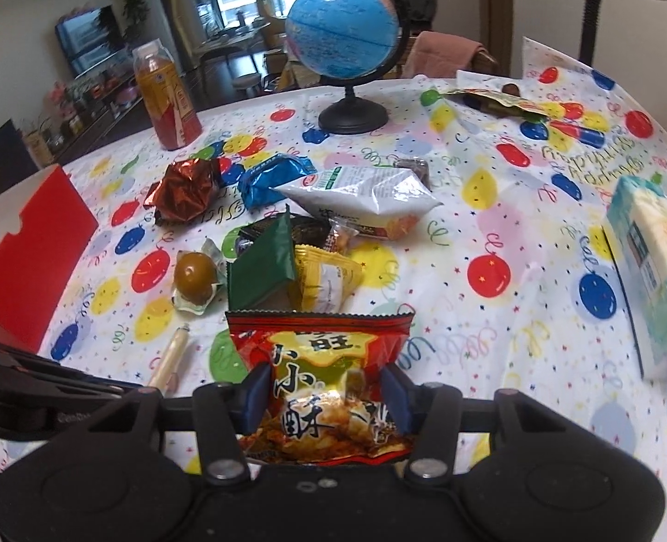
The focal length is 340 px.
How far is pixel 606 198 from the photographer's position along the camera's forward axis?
28.6 centimetres

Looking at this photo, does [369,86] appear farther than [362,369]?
Yes

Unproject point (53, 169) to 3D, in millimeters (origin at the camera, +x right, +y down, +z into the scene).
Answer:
(-343, -131, 307)

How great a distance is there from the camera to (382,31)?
1.042 feet

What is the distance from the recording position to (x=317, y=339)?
0.497 feet

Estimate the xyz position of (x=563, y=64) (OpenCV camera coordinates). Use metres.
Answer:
(0.358, -0.329, 0.377)

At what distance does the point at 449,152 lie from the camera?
0.358 meters

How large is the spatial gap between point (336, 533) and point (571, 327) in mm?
244

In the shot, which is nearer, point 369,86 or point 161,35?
point 369,86

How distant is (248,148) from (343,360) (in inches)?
15.17

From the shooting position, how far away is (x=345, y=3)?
0.954ft

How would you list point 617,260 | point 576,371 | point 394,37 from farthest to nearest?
point 394,37
point 617,260
point 576,371

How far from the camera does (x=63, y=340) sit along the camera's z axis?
0.269 m

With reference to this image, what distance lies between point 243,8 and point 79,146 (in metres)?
2.900

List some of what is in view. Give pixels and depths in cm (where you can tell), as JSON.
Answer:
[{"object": "white bag", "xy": [359, 191], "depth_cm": 26.2}, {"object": "tissue pack", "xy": [655, 260]}, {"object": "red snack bag", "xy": [321, 367], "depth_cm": 13.3}, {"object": "globe", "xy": [350, 29], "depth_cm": 30.6}, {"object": "drink bottle", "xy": [168, 98], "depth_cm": 42.8}]

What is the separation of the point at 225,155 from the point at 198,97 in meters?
3.214

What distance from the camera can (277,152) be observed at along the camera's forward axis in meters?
0.418

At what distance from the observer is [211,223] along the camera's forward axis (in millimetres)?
341
